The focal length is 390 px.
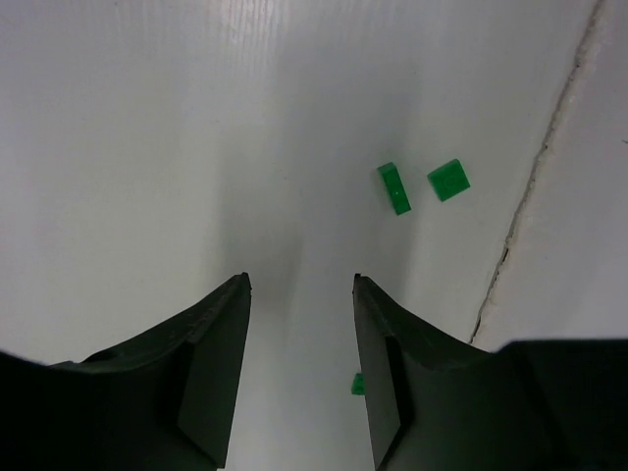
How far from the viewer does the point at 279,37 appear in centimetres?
16.0

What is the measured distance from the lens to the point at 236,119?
17.4cm

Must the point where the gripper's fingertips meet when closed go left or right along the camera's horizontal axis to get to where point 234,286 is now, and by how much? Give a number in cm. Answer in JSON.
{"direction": "left", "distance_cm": 2.2}

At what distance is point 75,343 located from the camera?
0.736ft

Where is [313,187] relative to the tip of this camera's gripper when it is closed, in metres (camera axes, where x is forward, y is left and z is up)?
(0.041, -0.005, 0.042)

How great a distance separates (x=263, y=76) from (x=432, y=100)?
77 mm

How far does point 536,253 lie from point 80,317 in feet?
0.837

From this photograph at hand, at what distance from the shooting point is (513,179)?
0.635 feet

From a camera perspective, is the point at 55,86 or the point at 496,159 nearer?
the point at 55,86

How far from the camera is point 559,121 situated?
0.582 ft

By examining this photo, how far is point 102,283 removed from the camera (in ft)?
0.679

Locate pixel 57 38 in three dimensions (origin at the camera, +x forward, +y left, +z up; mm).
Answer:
(156, 107, 81)

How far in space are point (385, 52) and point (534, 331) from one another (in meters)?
0.182

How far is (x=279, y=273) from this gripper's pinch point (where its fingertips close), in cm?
6.3

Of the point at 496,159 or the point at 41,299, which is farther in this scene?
the point at 41,299

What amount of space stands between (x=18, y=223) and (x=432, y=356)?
210 mm

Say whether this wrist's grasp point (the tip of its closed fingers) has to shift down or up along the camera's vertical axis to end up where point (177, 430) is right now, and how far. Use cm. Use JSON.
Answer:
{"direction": "down", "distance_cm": 2.1}

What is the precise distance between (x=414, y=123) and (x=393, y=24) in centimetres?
4.3

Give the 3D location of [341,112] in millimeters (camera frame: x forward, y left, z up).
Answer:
(175, -11, 56)

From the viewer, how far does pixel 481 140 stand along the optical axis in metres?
0.184

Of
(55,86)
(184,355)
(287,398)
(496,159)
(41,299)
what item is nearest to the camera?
(184,355)

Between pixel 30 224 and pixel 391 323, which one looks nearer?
pixel 391 323

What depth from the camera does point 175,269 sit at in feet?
0.675

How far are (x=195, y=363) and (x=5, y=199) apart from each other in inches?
6.38

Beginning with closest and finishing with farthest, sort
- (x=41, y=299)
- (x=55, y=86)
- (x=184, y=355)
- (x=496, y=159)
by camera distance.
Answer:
1. (x=184, y=355)
2. (x=55, y=86)
3. (x=496, y=159)
4. (x=41, y=299)

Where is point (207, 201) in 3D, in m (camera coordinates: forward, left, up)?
(0.190, 0.054, 0.017)

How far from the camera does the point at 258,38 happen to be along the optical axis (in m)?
0.160
